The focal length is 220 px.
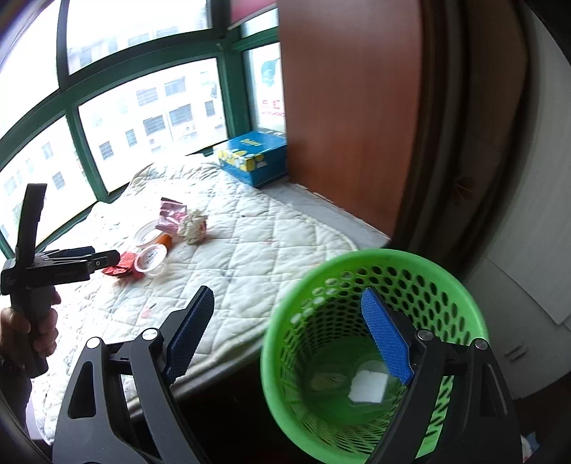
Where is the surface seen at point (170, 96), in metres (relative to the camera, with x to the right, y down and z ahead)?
(-0.437, -0.500, 0.620)

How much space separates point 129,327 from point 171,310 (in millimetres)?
89

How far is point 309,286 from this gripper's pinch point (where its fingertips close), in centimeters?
12.9

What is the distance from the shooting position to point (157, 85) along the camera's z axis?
0.562 metres

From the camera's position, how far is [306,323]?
28.3 centimetres

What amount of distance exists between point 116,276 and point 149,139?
565 millimetres

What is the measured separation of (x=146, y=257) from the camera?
350 mm

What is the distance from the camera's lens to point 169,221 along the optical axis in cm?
41.6

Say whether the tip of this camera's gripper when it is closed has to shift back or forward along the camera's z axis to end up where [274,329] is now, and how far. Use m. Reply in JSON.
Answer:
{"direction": "forward", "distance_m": 0.080}

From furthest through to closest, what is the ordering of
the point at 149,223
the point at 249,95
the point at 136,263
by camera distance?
the point at 249,95 > the point at 149,223 > the point at 136,263

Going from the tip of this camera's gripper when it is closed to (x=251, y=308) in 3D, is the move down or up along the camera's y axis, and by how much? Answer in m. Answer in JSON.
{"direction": "down", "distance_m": 0.070}

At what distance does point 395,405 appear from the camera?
0.265 m

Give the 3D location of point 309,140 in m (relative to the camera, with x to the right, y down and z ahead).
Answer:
(0.045, -0.183, 0.420)

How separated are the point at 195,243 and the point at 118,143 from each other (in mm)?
583

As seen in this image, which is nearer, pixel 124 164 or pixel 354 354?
pixel 354 354

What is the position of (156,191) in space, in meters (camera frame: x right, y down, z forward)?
(-0.421, -0.127, 0.607)

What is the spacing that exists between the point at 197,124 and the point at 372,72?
0.736m

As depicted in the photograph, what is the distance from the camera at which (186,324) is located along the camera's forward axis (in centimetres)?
8.3

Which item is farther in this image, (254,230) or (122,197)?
(122,197)

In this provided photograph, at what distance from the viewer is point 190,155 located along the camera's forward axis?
2.505 ft

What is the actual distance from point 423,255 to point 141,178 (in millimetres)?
1035

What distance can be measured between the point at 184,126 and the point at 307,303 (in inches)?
31.69

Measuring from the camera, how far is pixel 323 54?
0.276m

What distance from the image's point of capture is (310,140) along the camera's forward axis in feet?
1.379

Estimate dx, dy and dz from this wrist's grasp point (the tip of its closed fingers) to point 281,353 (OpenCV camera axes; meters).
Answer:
(-0.008, 0.092, 0.076)

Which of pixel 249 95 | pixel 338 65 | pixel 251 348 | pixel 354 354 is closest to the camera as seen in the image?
pixel 251 348

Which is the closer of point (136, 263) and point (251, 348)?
point (251, 348)
